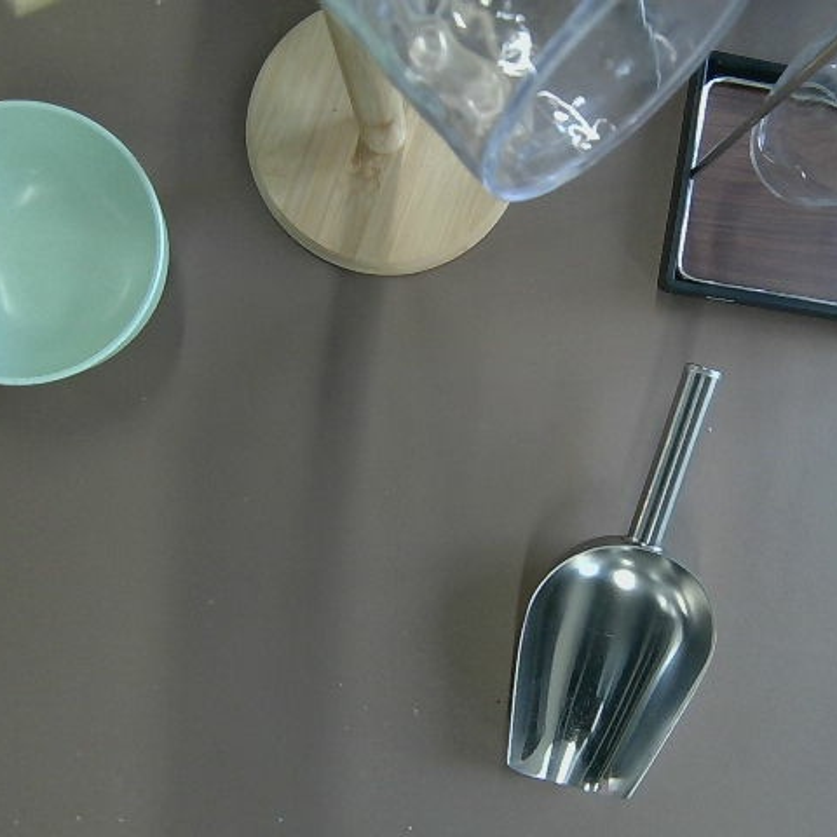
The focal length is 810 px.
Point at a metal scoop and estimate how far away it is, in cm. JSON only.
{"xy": [618, 623], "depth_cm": 42.1}
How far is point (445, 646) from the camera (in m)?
0.442
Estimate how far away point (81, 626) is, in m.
0.432
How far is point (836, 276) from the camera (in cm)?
45.0
